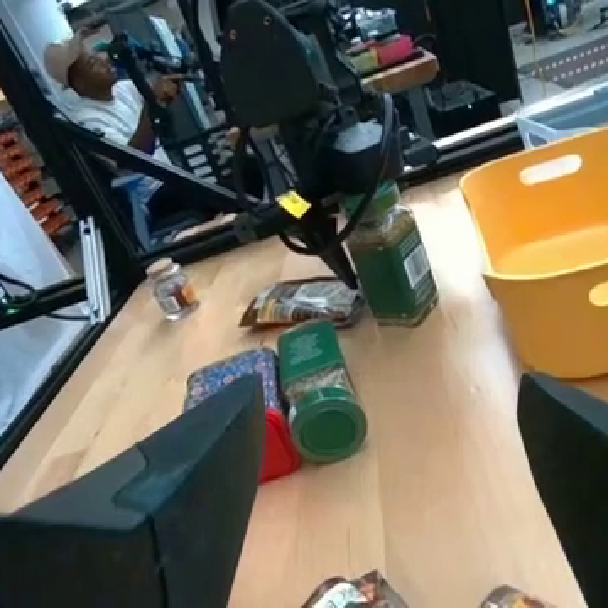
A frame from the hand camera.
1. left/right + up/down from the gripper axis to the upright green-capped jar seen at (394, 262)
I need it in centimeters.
right 2.8cm, down 5.7cm
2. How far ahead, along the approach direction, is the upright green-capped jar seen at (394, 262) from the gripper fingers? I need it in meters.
0.290m
